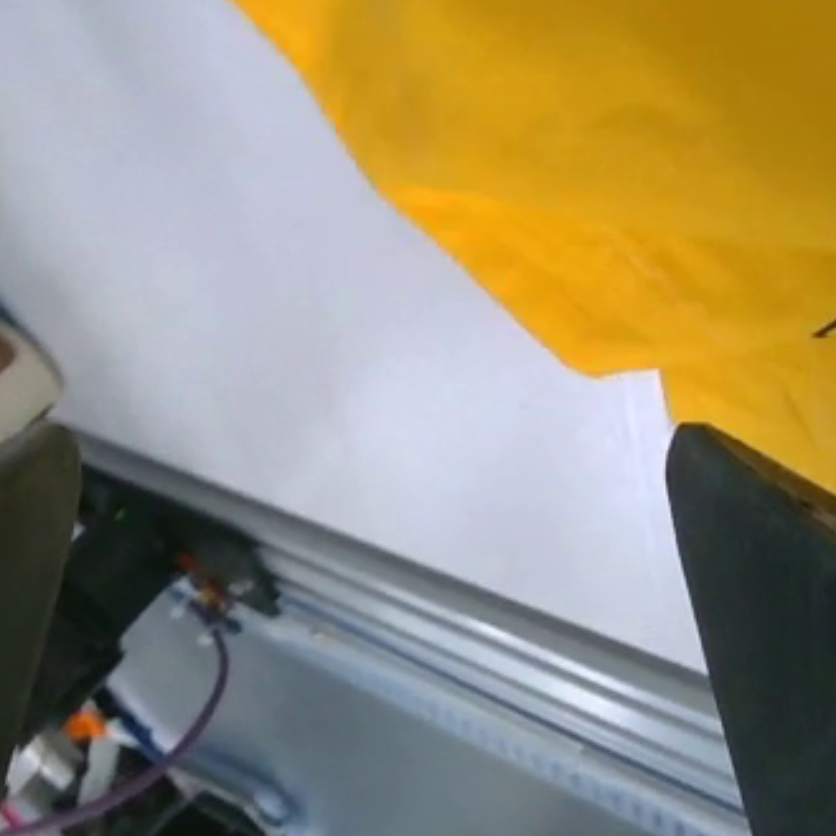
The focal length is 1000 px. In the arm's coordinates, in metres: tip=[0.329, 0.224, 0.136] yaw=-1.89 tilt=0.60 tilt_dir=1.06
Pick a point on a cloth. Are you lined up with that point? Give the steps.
Cloth: pixel (761, 13)
Going straight down, the gripper lands at: (673, 80)
Error right in the image ≈ 0.014 m
Error up in the image ≈ 0.021 m
Image right, in the arm's axes = (cos(yaw), sin(yaw)) = (cos(-1.89), sin(-1.89)) = (-0.314, -0.949)
Image up, in the arm's axes = (-sin(yaw), cos(yaw)) = (0.949, -0.314)
Move = error right * image right + error up * image up = 0.014 * (-0.314, -0.949) + 0.021 * (0.949, -0.314) = (0.016, -0.020) m
Target = tip + move = (0.329, 0.224) + (0.016, -0.020) = (0.345, 0.204) m
Distance to move = sqrt(0.016^2 + (-0.020)^2) = 0.026 m
Lined up (within 0.02 m)? 0.026 >= 0.02, so no
